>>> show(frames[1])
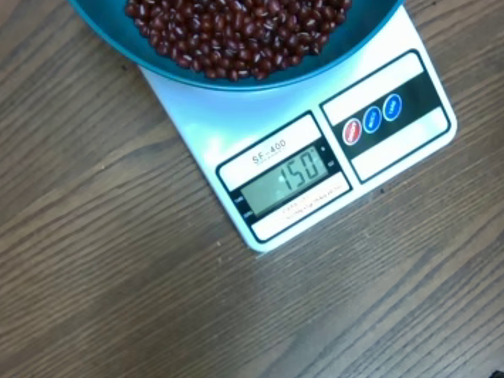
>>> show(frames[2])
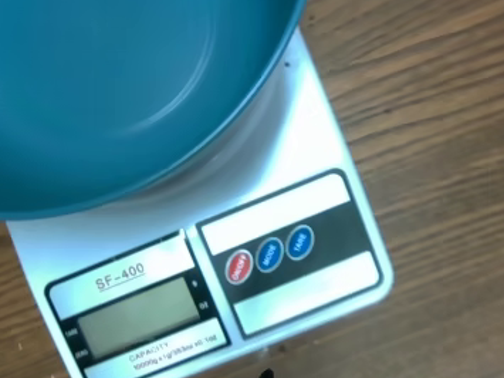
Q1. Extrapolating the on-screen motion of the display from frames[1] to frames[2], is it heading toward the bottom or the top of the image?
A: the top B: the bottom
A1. B

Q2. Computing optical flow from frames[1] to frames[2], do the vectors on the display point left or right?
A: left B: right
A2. A

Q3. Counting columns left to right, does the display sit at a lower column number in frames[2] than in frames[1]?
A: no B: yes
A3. B

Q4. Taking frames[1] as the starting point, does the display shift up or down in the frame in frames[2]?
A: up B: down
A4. B

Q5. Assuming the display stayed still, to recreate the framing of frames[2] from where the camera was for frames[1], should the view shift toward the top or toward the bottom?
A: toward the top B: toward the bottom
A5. A

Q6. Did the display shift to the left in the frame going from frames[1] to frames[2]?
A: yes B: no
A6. A

